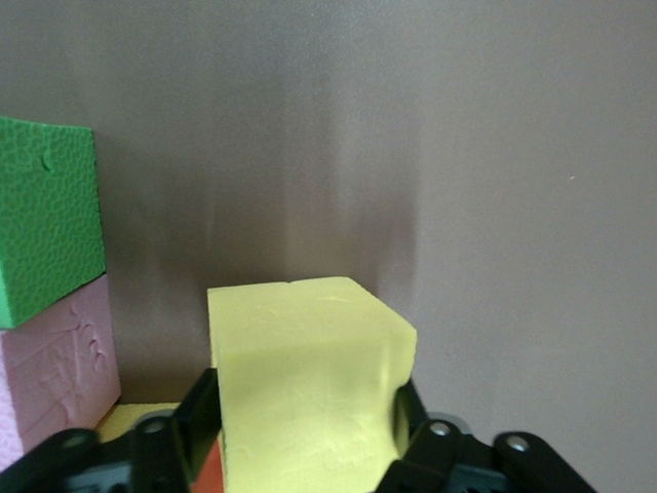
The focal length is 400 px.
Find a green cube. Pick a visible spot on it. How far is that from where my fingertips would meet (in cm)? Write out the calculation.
Where the fingertips would meet: at (306, 401), depth ≈ 16.4 cm
Green cube: at (44, 215), depth ≈ 12.8 cm
Forward = object depth - fingertip depth = 12.8 - 16.4 = -3.6 cm
Right of the fingertips ≈ -8.3 cm
Down from the fingertips ≈ -7.4 cm
Distance = √(forward² + right² + down²) = √((-3.6)² + (-8.3)² + (-7.4)²) = 11.7 cm
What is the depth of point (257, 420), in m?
0.12
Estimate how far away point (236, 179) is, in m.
0.17
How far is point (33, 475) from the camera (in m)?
0.09
